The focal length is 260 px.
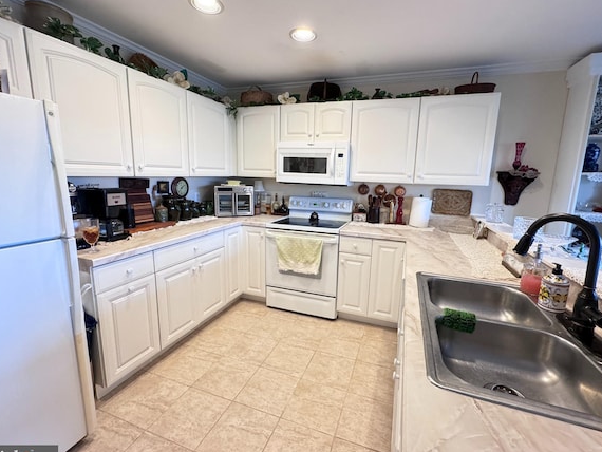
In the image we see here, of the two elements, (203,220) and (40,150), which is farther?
(203,220)

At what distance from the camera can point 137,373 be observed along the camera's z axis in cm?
190

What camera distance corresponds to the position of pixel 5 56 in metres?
1.33

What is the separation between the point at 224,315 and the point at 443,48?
2.95 meters

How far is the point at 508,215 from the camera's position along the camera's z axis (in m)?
2.40

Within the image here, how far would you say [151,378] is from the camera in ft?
6.10

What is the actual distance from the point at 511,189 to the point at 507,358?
1984 millimetres

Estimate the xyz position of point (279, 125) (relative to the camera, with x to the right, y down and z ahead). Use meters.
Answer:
(-0.21, -1.05, 2.73)

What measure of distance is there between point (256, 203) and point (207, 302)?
1.32 metres

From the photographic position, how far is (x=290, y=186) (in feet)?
10.3

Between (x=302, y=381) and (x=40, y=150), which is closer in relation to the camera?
(x=40, y=150)

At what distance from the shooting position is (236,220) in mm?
2699

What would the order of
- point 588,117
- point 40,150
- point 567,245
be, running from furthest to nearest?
point 588,117, point 567,245, point 40,150

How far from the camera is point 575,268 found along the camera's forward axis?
108 cm

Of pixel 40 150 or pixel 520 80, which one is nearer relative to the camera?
pixel 40 150

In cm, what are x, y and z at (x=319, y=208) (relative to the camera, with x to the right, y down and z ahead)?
(22, -20, 288)

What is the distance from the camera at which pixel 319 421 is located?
153 centimetres

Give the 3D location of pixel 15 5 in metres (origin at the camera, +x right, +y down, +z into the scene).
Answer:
(-1.62, -1.26, 1.56)

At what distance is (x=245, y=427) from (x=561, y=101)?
337cm

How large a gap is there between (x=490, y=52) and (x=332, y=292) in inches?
92.8

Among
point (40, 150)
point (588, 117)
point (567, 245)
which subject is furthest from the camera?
point (588, 117)

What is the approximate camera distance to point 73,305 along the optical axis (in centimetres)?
126

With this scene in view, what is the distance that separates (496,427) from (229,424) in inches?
56.5
